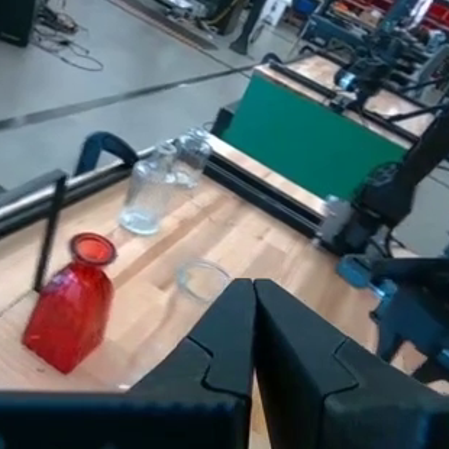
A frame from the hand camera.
How wide does the hand have to open to take the red vase near <64, 330>? [meters] No need to be exact. 0.06 m
How far is the red vase near <64, 330> from where the picture was taken? [meters] No need to be exact. 0.38 m
